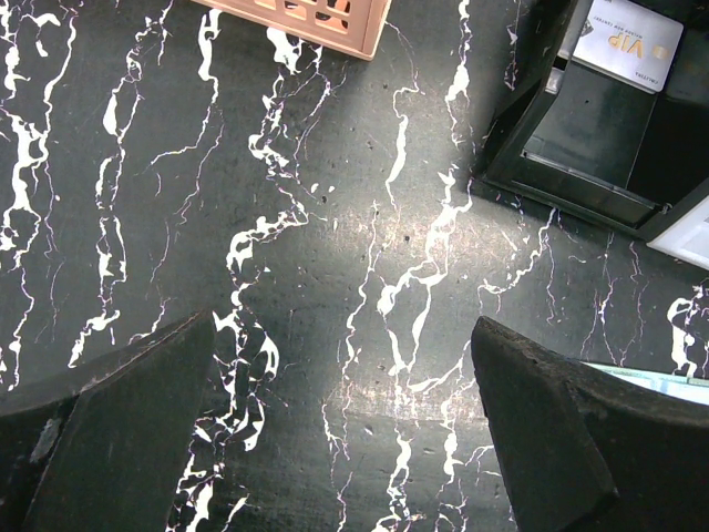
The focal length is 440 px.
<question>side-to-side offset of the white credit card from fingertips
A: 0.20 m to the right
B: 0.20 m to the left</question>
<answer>A: 0.20 m to the right</answer>
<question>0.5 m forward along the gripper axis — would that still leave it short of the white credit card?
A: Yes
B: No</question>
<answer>B: No</answer>
